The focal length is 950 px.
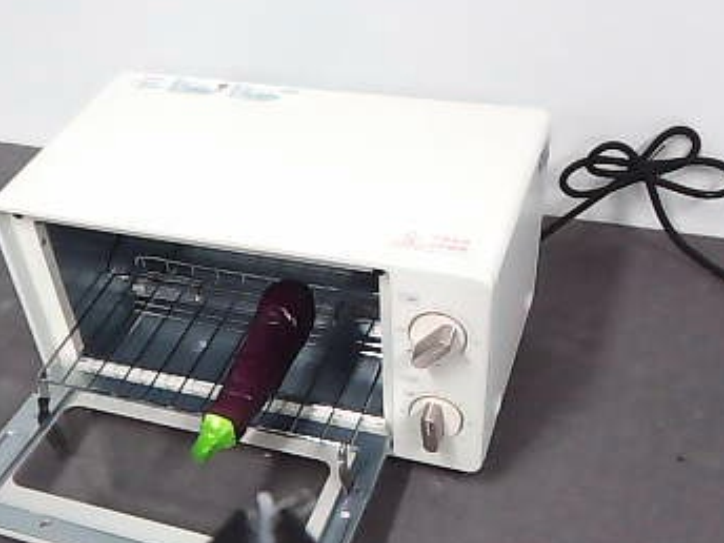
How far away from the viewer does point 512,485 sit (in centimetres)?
70.4

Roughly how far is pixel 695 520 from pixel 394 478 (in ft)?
0.687

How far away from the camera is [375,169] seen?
2.192 ft

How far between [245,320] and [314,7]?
0.315 metres

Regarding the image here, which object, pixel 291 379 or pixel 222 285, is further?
pixel 222 285

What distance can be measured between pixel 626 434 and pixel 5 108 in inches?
30.77

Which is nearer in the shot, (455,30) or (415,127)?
(415,127)

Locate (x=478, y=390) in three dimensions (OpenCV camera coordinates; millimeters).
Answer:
(76, 78, 629)

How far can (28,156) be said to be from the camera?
1.100 metres

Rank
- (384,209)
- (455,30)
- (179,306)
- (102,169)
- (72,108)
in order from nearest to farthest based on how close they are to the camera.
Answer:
(384,209) → (102,169) → (179,306) → (455,30) → (72,108)

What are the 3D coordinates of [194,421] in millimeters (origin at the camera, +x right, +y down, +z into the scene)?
(-129, 116, 718)

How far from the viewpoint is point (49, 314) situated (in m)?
0.717

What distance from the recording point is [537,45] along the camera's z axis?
0.873 metres

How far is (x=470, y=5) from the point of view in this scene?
2.849 ft

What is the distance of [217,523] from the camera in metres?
0.678

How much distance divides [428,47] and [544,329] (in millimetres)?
281

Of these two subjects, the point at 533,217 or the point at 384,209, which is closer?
the point at 384,209

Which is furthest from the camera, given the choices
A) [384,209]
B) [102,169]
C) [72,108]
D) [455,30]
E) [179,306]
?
[72,108]

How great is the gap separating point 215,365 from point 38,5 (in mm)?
488

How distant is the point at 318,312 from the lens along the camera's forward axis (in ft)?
2.524

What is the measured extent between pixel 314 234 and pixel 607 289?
369mm

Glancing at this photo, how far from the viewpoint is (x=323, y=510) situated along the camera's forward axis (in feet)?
2.103

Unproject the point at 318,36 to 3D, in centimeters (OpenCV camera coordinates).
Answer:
(-4.2, -22.3, 92.8)
